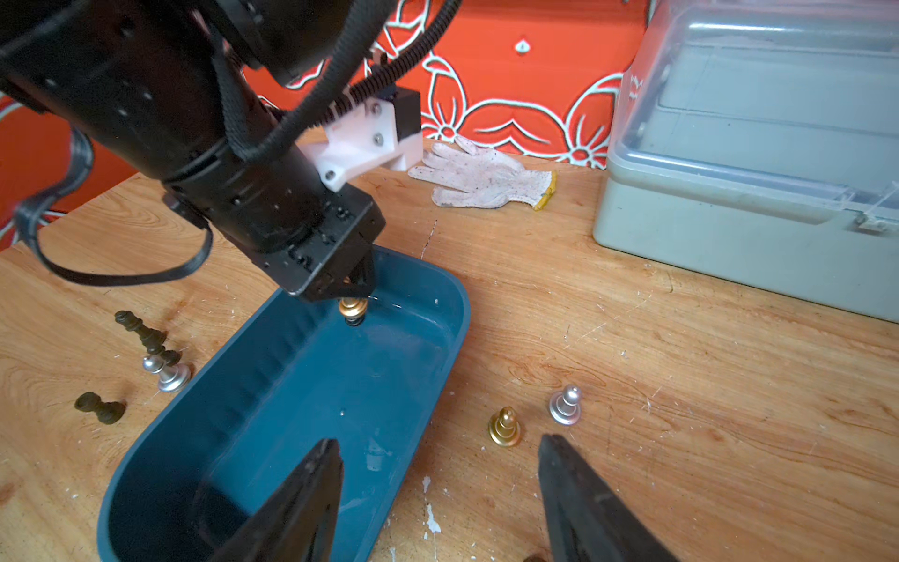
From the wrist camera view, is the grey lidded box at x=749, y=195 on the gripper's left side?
No.
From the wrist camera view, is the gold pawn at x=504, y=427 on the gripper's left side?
No.
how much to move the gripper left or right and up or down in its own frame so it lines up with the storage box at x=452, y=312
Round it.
1 centimeter right, then 7 centimeters down.
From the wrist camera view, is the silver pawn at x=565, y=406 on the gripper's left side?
No.
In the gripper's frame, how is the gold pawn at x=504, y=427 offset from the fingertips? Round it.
You'd move 5 centimeters right, 12 centimeters down and 10 centimeters forward.
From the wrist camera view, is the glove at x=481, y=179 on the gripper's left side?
No.
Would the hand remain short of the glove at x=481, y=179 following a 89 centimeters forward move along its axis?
No.
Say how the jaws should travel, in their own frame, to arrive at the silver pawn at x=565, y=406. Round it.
10 centimeters right, then 11 centimeters down, then 12 centimeters forward.
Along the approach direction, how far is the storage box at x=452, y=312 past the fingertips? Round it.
Roughly 18 centimeters.
